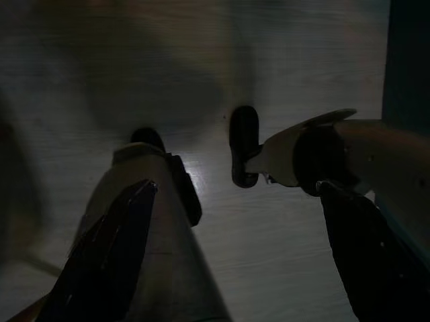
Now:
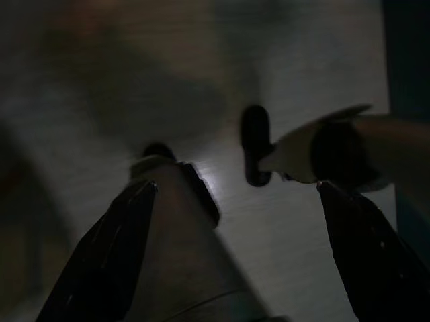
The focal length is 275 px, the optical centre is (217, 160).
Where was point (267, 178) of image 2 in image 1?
[252, 180]
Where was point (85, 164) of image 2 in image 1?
[70, 138]
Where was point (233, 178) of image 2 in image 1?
[218, 174]
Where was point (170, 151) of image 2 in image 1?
[159, 139]
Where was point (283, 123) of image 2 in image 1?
[276, 127]
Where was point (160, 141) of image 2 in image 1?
[150, 127]
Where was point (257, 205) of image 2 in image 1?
[238, 206]
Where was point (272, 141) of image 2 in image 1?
[260, 143]
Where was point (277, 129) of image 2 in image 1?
[265, 132]
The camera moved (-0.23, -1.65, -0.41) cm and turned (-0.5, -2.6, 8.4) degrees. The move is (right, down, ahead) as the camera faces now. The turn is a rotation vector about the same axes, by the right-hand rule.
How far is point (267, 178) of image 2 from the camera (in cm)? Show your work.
In image 1: (252, 180)
Lens distortion: small
Without the rotation = (252, 180) rotated by (0.5, 2.6, -8.4) degrees = (267, 171)
Disparity in y = 171 − 178 = -7 px, too small to triangulate
Depth by eye ≈ 64.1 cm
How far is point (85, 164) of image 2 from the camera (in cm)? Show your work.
In image 1: (70, 138)
Lens distortion: small
Without the rotation = (70, 138) rotated by (0.5, 2.6, -8.4) degrees = (84, 156)
Disparity in y = 156 − 164 = -8 px, too small to triangulate
Depth by eye ≈ 56.7 cm
